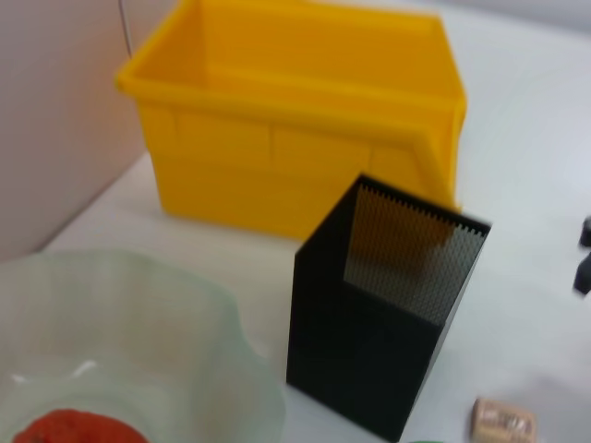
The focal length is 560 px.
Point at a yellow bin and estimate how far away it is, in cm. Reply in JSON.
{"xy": [271, 101], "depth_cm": 33.4}
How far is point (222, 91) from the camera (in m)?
0.477
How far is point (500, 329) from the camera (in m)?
0.373
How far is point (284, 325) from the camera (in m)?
0.369
